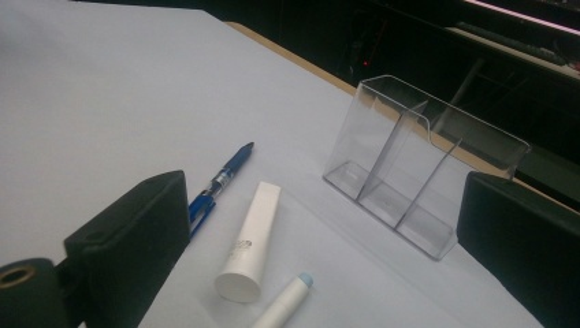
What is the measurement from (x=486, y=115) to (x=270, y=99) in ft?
5.148

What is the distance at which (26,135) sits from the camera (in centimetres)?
23.6

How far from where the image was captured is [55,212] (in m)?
0.189

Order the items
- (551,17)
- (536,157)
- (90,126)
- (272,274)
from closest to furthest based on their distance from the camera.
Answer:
(272,274) < (90,126) < (551,17) < (536,157)

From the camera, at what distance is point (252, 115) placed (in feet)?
1.170

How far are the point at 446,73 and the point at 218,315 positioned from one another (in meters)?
1.798

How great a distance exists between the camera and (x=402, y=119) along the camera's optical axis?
220 mm

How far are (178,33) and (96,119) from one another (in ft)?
1.032

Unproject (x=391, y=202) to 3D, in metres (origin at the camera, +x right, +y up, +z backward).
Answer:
(0.086, -0.033, -0.251)

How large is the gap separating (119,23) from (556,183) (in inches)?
71.49

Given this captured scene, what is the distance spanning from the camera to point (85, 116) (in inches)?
10.80

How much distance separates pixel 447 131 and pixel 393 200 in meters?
0.078

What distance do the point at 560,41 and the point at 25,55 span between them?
180.5cm

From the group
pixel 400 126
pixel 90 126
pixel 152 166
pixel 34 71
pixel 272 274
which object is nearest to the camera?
pixel 272 274

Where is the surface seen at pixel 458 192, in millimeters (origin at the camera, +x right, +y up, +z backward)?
(121, -20, -212)

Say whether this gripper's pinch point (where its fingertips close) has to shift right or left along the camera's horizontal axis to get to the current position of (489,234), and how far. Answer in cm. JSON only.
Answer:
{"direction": "right", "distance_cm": 4.4}

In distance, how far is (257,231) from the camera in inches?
7.46

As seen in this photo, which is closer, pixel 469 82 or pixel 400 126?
pixel 400 126

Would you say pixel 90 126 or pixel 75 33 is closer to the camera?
pixel 90 126

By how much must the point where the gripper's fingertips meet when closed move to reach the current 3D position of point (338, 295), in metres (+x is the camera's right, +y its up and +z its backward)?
(0.023, -0.080, -0.083)

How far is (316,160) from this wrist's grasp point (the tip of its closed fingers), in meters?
0.205

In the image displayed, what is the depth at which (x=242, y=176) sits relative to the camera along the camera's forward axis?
264mm

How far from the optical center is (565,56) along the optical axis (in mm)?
1260

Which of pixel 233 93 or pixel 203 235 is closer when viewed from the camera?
pixel 203 235

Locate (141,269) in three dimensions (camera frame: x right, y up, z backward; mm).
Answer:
(-33, -24, -66)

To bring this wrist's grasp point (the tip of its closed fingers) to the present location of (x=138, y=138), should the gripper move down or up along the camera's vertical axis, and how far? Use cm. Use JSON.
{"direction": "up", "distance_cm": 2.9}

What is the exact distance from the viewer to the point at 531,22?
1.332 metres
